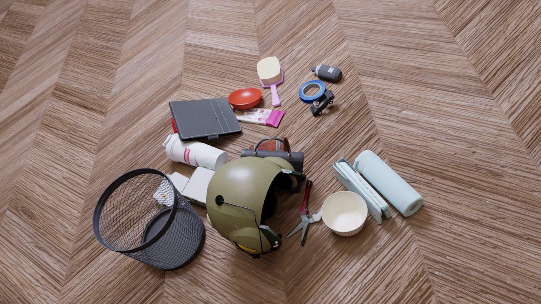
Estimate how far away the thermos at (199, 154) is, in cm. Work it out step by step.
Edges: (163, 142), (224, 164)
Actual size across the view ≈ 20.8 cm
Size in the image = √((224 - 163)² + (164 - 142)²) = 65 px
Focal length ≈ 390 px
Distance = focal length × actual size / size in the image = 390 × 20.8 / 65 = 124.8 cm
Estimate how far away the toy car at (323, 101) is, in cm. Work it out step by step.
Edges: (311, 112), (333, 93)
Actual size across the view ≈ 9.3 cm
Size in the image = √((333 - 311)² + (112 - 93)²) = 29 px
Distance = focal length × actual size / size in the image = 390 × 9.3 / 29 = 125.1 cm
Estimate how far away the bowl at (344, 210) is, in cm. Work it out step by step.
Edges: (321, 213), (367, 213)
Actual size across the view ≈ 11.9 cm
Size in the image = 367 - 321 = 46 px
Distance = focal length × actual size / size in the image = 390 × 11.9 / 46 = 100.9 cm
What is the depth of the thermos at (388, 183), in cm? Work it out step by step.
Edges: (359, 154), (417, 210)
Actual size across the view ≈ 21.4 cm
Size in the image = √((417 - 359)² + (210 - 154)²) = 81 px
Distance = focal length × actual size / size in the image = 390 × 21.4 / 81 = 103.0 cm
